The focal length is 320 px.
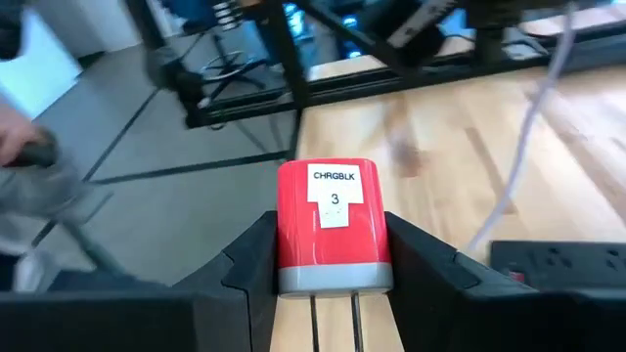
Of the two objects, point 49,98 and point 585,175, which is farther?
point 49,98

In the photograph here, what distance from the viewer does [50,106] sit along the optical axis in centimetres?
376.4

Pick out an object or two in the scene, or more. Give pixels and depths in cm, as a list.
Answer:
- charger block (333, 227): 8.9 cm

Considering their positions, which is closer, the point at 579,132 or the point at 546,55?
the point at 579,132

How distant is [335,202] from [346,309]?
296mm

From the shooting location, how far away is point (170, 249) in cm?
165.7

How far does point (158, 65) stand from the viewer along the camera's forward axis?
0.61 meters

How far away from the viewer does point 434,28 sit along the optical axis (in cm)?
23.5

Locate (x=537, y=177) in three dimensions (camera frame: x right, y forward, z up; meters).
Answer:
(0.289, 0.402, -0.003)

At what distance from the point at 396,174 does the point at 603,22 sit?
539 mm

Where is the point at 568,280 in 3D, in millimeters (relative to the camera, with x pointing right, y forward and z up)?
(235, 287, -96)

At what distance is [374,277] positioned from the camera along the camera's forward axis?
8.5 cm

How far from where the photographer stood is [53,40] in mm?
3708

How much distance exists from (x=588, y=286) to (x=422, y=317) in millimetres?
309

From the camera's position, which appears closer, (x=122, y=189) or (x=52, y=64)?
(x=122, y=189)

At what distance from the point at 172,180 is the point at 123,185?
0.41 meters

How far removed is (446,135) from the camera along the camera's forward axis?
19.74 inches

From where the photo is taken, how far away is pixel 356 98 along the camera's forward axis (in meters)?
0.65
